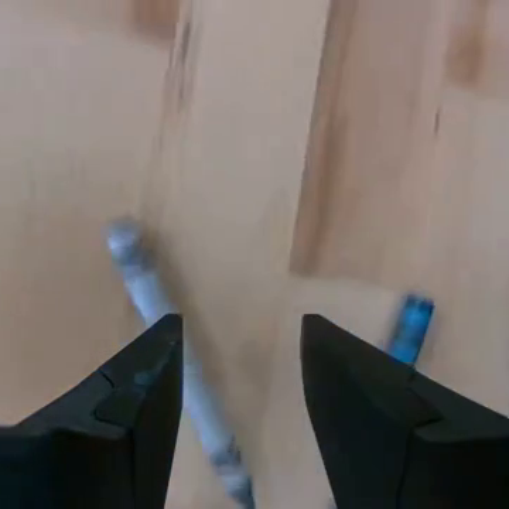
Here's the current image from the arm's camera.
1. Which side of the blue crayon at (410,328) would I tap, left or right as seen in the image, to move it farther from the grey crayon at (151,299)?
Left
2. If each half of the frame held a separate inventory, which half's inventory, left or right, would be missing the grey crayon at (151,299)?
Right
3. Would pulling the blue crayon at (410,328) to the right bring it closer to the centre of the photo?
No
